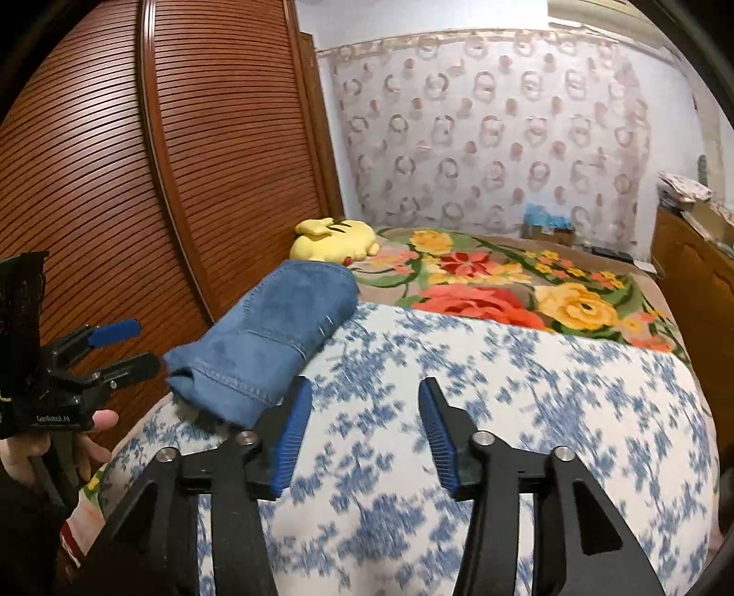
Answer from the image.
- Of pixel column 469, row 288 and pixel column 381, row 205, is the latter farther from the camera?
- Yes
- Would pixel column 391, row 331 be farther from the viewpoint than pixel column 566, row 118?
- No
- Pixel column 416, row 239 or pixel column 132, row 333: which one is farther away from the camera?
- Pixel column 416, row 239
- How far away from the viewer does pixel column 178, row 235 sit?
- About 652mm
